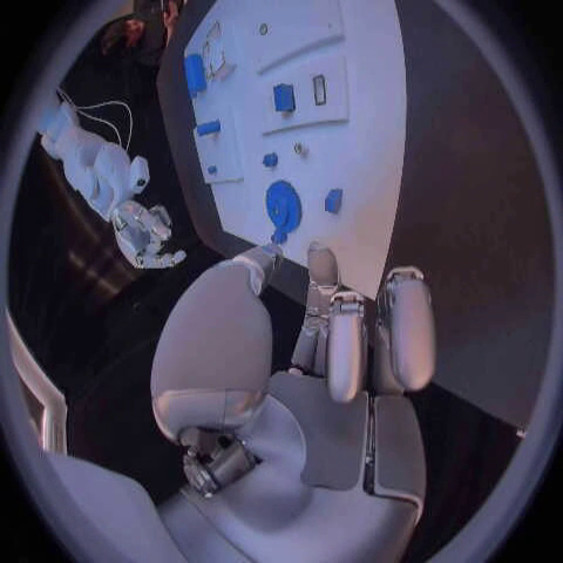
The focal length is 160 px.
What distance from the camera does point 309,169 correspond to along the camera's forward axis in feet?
0.564

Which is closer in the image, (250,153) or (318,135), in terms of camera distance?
(318,135)

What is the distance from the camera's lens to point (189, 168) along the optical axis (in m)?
0.379

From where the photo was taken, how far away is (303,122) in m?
0.135

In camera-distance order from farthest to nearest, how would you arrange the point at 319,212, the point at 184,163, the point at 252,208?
the point at 184,163
the point at 252,208
the point at 319,212

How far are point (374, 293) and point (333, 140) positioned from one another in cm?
16.3

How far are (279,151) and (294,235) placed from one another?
0.338 ft

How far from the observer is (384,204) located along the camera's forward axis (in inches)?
5.44

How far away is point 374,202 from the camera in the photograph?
144 mm

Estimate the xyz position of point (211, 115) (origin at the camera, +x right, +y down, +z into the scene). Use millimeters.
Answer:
(-131, -243, 210)

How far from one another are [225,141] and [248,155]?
53 millimetres

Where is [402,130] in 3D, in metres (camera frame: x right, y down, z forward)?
(0.102, -0.105, 0.089)

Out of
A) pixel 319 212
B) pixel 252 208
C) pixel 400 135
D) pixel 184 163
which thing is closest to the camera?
pixel 400 135

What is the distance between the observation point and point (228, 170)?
251 millimetres

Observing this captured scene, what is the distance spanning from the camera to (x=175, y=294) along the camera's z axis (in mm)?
915

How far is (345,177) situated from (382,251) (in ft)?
0.265

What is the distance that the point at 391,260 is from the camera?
0.165 metres

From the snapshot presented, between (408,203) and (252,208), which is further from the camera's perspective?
(252,208)

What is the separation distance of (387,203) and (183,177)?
0.593 metres

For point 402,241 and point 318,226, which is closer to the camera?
point 402,241

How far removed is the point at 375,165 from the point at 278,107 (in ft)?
0.351

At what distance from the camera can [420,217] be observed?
4.69 inches

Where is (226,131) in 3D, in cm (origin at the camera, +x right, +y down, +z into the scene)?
(-9.4, -19.7, 20.6)
